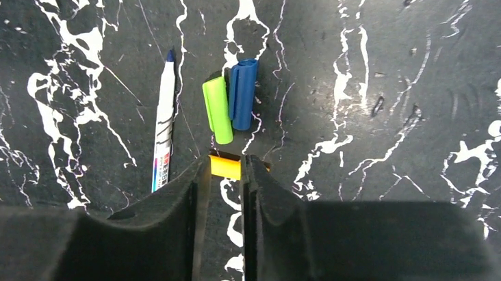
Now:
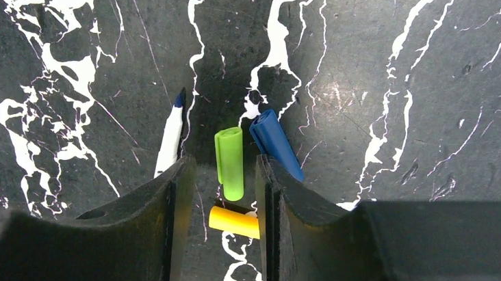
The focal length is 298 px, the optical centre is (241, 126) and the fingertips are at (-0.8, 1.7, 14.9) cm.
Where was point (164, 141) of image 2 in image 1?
[161, 97]
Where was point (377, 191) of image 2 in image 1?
[351, 127]
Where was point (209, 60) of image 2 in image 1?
[192, 19]
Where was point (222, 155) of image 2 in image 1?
[211, 106]
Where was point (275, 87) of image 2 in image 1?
[248, 37]
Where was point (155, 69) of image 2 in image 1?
[149, 32]
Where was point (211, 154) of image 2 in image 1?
[202, 106]
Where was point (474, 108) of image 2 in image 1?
[422, 37]
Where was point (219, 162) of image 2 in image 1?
[209, 113]
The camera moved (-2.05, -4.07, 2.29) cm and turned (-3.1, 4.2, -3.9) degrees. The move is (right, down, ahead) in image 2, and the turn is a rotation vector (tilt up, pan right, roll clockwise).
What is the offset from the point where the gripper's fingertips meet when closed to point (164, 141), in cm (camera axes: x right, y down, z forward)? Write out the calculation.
Same point in image 1: (161, 97)
Lens distortion: small
Corrected for the turn = (161, 97) rotated by (3.1, -4.2, 3.9) degrees = (139, 73)
Parallax in y = 73 − 141 = -68 px
Pixels from centre = 73 − 126 = -53 px
Depth = (focal length × move down − pixels from centre × move ahead) ÷ parallax = (298 × (-4.07) − (-53) × 2.29) ÷ (-68) = (-1212.86 − (-121.37)) ÷ (-68) = -1091.49 ÷ (-68) = 16.1 cm
Right of the camera = (x − centre x) × depth ÷ focal length = (164 − 241) × 16.1 ÷ 298 = -4.2 cm
Down from the camera = (y − centre y) × depth ÷ focal length = (141 − 126) × 16.1 ÷ 298 = 0.8 cm
Offset = (right, down, depth) − fingertips = (-4.2, 0.8, 16.1) − (-0.8, 1.7, 14.9) = (-3.4, -0.9, 1.2) cm
Is that point where the fingertips would close? maybe
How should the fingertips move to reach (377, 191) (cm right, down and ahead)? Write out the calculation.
Same point in image 1: (351, 127)
Lens distortion: small
Corrected for the turn = (351, 127) rotated by (3.1, -4.2, 3.9) degrees = (327, 118)
Parallax in y = 118 − 191 = -73 px
Pixels from centre = 118 − 126 = -8 px
Depth = (focal length × move down − pixels from centre × move ahead) ÷ parallax = (298 × (-4.07) − (-8) × 2.29) ÷ (-73) = (-1212.86 − (-18.32)) ÷ (-73) = -1194.54 ÷ (-73) = 16.4 cm
Right of the camera = (x − centre x) × depth ÷ focal length = (377 − 241) × 16.4 ÷ 298 = 7.5 cm
Down from the camera = (y − centre y) × depth ÷ focal length = (191 − 126) × 16.4 ÷ 298 = 3.6 cm
Offset = (right, down, depth) − fingertips = (7.5, 3.6, 16.4) − (-0.8, 1.7, 14.9) = (8.3, 1.9, 1.5) cm
Is that point where the fingertips would close? no
